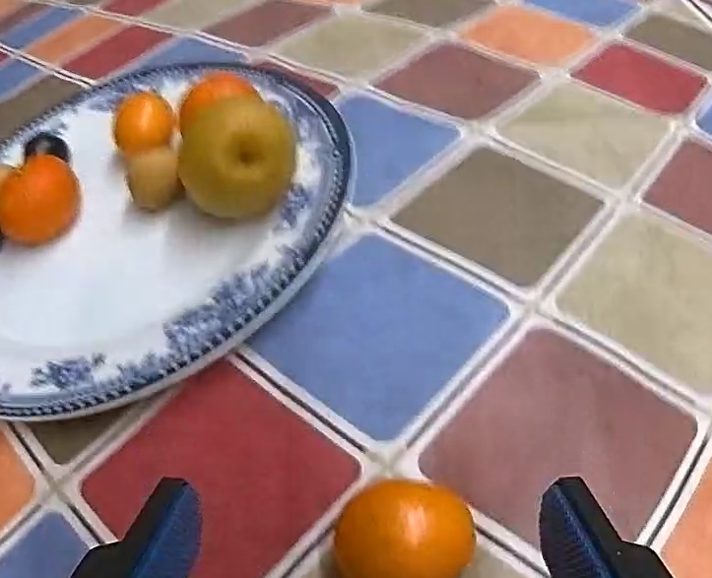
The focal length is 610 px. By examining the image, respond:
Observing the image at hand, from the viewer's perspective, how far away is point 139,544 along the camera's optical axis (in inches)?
3.50

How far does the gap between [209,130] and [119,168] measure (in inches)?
3.38

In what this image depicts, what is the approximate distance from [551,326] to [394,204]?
83mm

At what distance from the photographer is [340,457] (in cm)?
17.4

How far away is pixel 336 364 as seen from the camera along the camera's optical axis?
19.6 cm

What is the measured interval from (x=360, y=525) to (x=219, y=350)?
0.076m

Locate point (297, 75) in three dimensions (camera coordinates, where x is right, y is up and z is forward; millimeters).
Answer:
(-32, 118, 319)

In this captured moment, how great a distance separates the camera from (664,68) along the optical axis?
1.008 feet

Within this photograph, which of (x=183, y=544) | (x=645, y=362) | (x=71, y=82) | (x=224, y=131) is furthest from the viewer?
(x=71, y=82)

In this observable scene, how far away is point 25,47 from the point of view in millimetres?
422

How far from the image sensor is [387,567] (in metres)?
0.132

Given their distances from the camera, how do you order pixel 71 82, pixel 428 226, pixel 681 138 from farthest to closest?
pixel 71 82 → pixel 681 138 → pixel 428 226

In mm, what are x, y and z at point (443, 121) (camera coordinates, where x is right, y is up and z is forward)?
(41, 80, 278)

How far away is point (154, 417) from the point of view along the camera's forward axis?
188mm

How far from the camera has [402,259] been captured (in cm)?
22.3

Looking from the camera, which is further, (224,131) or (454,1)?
(454,1)

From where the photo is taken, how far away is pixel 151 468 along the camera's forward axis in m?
0.177

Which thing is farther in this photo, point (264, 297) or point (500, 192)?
point (500, 192)

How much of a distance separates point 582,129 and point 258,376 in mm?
190

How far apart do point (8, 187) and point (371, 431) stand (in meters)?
0.187

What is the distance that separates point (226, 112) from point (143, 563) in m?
0.171

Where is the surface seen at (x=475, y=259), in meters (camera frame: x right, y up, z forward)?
(0.044, 0.011, 0.220)

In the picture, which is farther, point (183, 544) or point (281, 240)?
point (281, 240)
